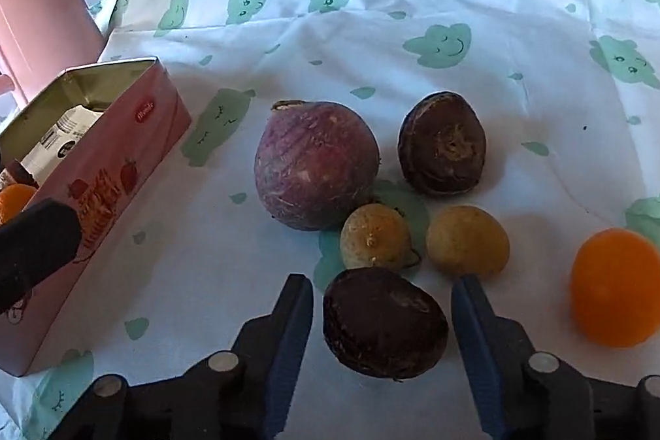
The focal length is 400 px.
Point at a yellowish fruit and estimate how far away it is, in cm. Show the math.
Pixel: (466, 240)
Endpoints: (426, 241), (508, 240)
Apparent span = √((508 − 426)² + (241 − 240)²) = 82 px
Actual span ≈ 2.8 cm
Distance = focal length × actual span ÷ apparent span = 400 × 2.8 ÷ 82 = 13.7 cm
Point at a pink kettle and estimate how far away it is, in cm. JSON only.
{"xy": [56, 39], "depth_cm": 31.5}
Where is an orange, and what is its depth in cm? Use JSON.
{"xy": [619, 275], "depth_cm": 10.3}
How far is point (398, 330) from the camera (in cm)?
10.0
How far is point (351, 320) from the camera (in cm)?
10.2
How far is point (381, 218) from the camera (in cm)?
13.8
